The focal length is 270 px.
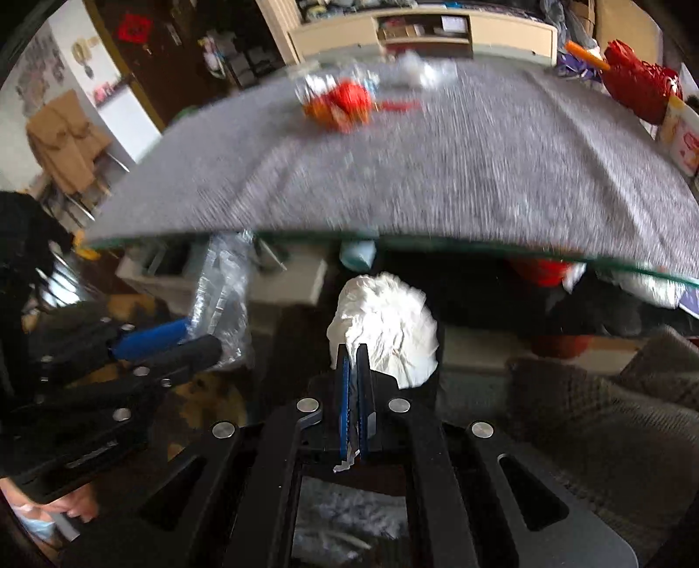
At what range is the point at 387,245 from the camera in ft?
0.488

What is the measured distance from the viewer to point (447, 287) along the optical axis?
12.16 inches

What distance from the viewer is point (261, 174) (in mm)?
209

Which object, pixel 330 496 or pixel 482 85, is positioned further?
pixel 330 496

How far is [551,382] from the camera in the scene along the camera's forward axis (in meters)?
0.168

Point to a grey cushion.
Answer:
(612, 414)

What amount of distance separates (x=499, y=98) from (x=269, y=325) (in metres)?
0.404

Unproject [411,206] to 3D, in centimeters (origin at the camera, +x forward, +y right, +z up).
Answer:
(15.0, 3.7, 4.8)

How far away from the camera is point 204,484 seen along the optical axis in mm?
44

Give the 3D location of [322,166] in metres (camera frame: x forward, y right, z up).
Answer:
(0.192, -0.020, 0.093)

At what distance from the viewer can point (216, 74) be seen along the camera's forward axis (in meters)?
1.489

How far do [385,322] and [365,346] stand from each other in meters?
0.028

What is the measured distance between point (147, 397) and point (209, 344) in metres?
0.046

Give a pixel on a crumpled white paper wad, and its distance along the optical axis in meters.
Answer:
[385, 323], 0.140 meters

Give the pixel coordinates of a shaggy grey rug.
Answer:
(349, 511)

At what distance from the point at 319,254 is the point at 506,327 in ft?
0.846

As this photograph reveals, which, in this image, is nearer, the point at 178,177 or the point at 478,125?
the point at 478,125

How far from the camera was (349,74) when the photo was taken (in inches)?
12.66

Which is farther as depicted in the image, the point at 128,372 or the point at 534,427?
the point at 534,427

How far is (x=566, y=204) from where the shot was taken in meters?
0.125
